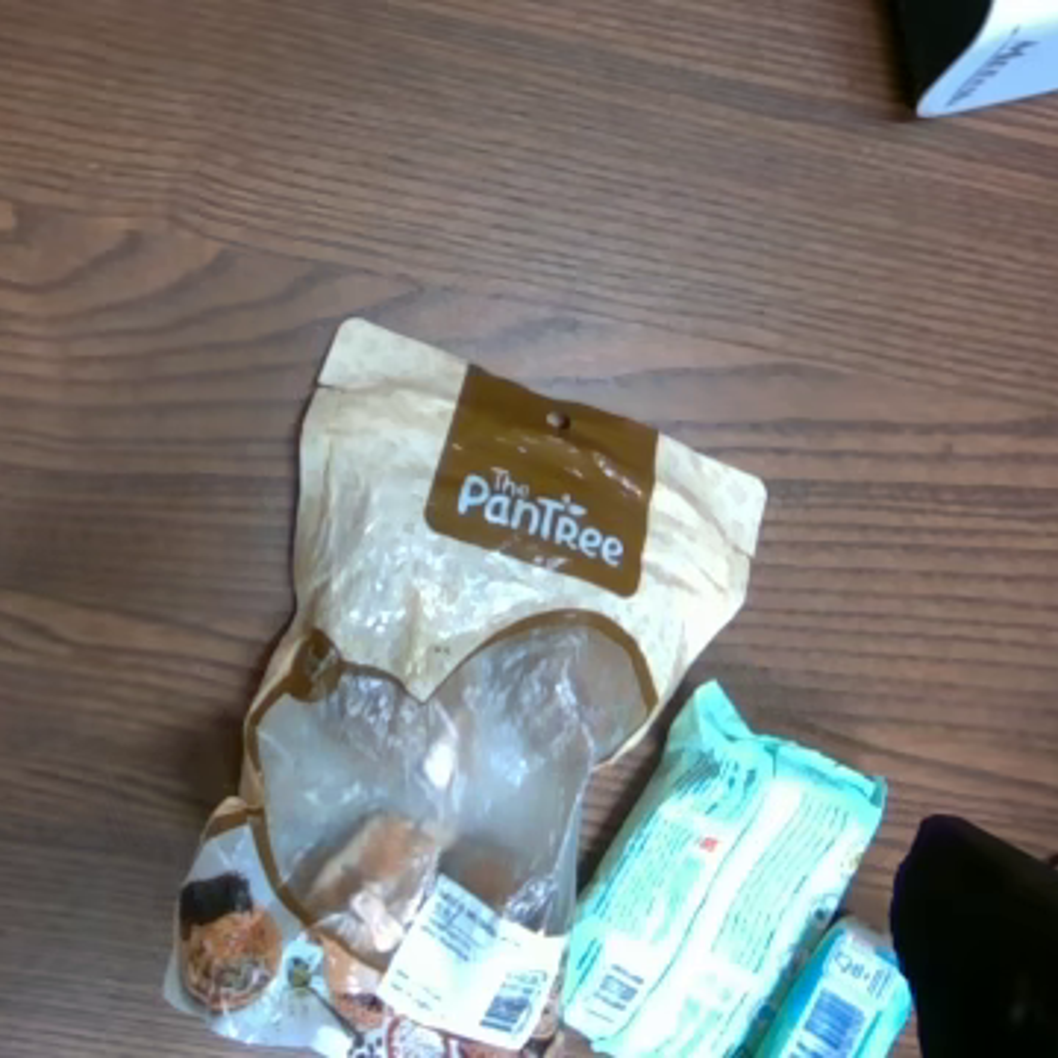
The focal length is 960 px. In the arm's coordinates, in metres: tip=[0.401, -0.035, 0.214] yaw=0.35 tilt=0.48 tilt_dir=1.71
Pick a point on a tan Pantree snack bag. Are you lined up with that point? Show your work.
Tan Pantree snack bag: pixel (527, 539)
Going straight down, the gripper lands at: (320, 650)
Offset right in the picture ≈ 0.060 m
Offset up in the picture ≈ 0.034 m
Picture right, in the arm's axes = (cos(yaw), sin(yaw)) = (cos(0.35), sin(0.35)) = (0.939, 0.343)
Picture up, in the arm's axes = (-sin(yaw), cos(yaw)) = (-0.343, 0.939)
Move = offset right × picture right + offset up × picture up = 0.060 × (0.939, 0.343) + 0.034 × (-0.343, 0.939) = (0.045, 0.053) m
Target = tip + move = (0.401, -0.035) + (0.045, 0.053) = (0.446, 0.018) m
Length of the move = √(0.045² + 0.053²) = 0.070 m
Lined up (within 0.02 m)? 0.070 ≥ 0.02, so no
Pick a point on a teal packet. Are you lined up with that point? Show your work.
Teal packet: pixel (730, 862)
Going straight down, the gripper lands at: (320, 650)
Offset right in the picture ≈ 0.131 m
Offset up in the picture ≈ -0.068 m
Picture right, in the arm's axes = (cos(yaw), sin(yaw)) = (cos(0.35), sin(0.35)) = (0.939, 0.343)
Picture up, in the arm's axes = (-sin(yaw), cos(yaw)) = (-0.343, 0.939)
Move = offset right × picture right + offset up × picture up = 0.131 × (0.939, 0.343) + (-0.068) × (-0.343, 0.939) = (0.146, -0.019) m
Target = tip + move = (0.401, -0.035) + (0.146, -0.019) = (0.547, -0.054) m
Length of the move = √(0.146² + (-0.019)²) = 0.147 m
Lined up (within 0.02 m)? 0.147 ≥ 0.02, so no
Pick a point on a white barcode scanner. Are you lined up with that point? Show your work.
White barcode scanner: pixel (991, 48)
Going straight down, the gripper lands at: (320, 650)
Offset right in the picture ≈ 0.200 m
Offset up in the picture ≈ 0.184 m
Picture right, in the arm's axes = (cos(yaw), sin(yaw)) = (cos(0.35), sin(0.35)) = (0.939, 0.343)
Picture up, in the arm's axes = (-sin(yaw), cos(yaw)) = (-0.343, 0.939)
Move = offset right × picture right + offset up × picture up = 0.200 × (0.939, 0.343) + 0.184 × (-0.343, 0.939) = (0.125, 0.241) m
Target = tip + move = (0.401, -0.035) + (0.125, 0.241) = (0.526, 0.206) m
Length of the move = √(0.125² + 0.241²) = 0.271 m
Lined up (within 0.02 m)? 0.271 ≥ 0.02, so no
